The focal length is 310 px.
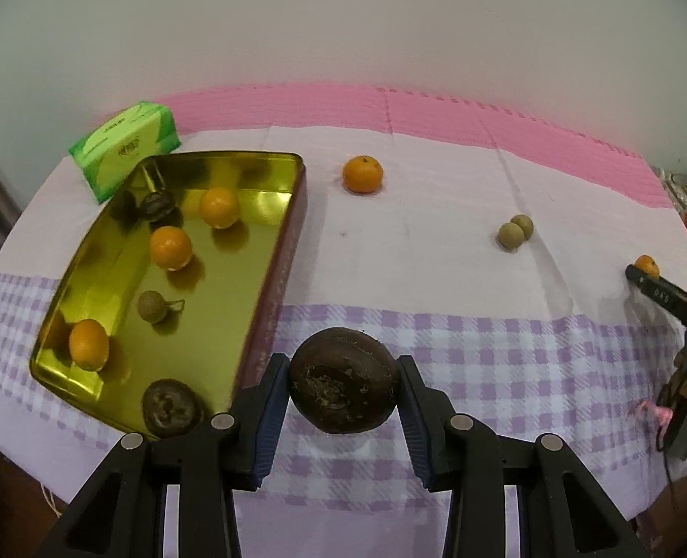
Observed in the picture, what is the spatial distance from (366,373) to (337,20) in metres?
0.478

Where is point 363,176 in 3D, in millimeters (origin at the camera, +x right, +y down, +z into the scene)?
(18, -94, 275)

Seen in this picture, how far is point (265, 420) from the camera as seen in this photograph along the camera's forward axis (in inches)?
3.02

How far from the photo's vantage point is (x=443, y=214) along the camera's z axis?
0.282 metres

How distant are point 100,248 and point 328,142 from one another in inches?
10.50

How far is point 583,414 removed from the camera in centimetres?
17.2

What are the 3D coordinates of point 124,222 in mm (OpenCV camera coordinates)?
(-208, -54, 241)

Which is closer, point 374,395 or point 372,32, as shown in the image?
point 374,395

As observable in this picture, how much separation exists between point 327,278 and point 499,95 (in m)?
0.453

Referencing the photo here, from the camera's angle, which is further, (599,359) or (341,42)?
(341,42)

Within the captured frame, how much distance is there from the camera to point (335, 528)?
14.2cm

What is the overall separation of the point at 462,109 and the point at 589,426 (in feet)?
1.487

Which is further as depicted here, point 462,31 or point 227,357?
point 462,31

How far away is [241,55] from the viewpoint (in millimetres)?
387

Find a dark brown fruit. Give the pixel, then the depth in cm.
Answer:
[343,380], 9.7 cm

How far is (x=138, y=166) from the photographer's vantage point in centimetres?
24.4

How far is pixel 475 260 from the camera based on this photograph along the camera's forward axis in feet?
0.833

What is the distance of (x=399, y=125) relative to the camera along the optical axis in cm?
36.9
